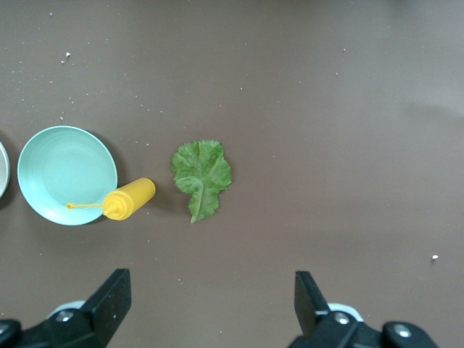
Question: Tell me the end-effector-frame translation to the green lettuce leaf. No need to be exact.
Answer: 52 mm left, 27 mm up, 399 mm forward

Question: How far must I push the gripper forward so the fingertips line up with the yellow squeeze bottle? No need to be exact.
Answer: about 265 mm

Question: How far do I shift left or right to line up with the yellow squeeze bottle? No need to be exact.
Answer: 158 mm left

